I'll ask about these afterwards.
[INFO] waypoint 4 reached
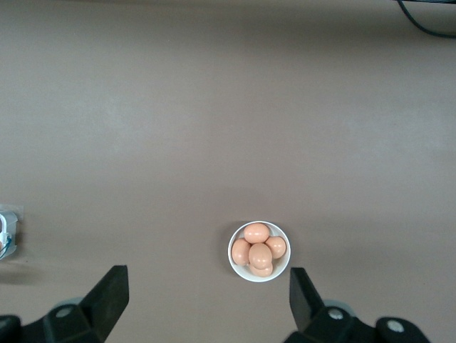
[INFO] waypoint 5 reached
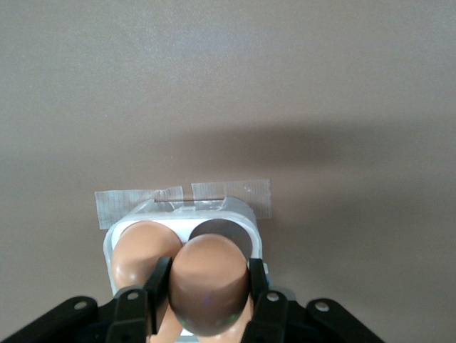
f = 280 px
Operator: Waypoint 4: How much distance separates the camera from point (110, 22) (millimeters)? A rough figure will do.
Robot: Around 550 millimeters.
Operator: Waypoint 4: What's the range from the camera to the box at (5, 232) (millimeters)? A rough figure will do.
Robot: The depth is 544 millimeters.
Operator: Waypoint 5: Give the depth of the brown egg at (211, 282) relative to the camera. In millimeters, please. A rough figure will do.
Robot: It's about 135 millimeters away.
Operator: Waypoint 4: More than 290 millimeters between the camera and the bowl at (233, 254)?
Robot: yes
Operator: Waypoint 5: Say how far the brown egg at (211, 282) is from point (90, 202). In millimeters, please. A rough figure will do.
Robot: Somewhere around 125 millimeters.
